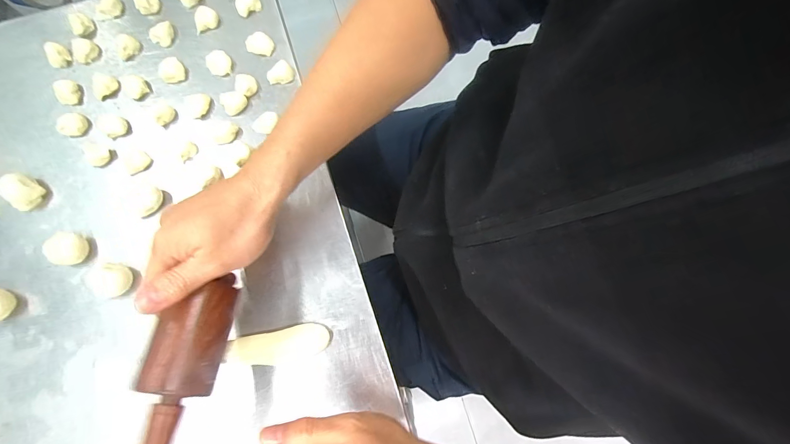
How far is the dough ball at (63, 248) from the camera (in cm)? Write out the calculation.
Edge pixels: (42, 248), (91, 248)
Physical span ≈ 5.3 cm
Span in pixels = 91 - 42 = 49 px
Focal length ≈ 370 px
Depth = focal length * physical span / span in pixels = 370 * 5.3 / 49 = 40.0 cm
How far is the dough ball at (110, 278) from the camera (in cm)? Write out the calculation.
Edge pixels: (86, 278), (135, 278)
Physical span ≈ 5.2 cm
Span in pixels = 135 - 86 = 49 px
Depth = focal length * physical span / span in pixels = 370 * 5.2 / 49 = 39.3 cm
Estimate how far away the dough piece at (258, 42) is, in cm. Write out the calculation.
Edge pixels: (245, 44), (274, 44)
Physical span ≈ 3.6 cm
Span in pixels = 274 - 245 = 29 px
Depth = focal length * physical span / span in pixels = 370 * 3.6 / 29 = 45.9 cm
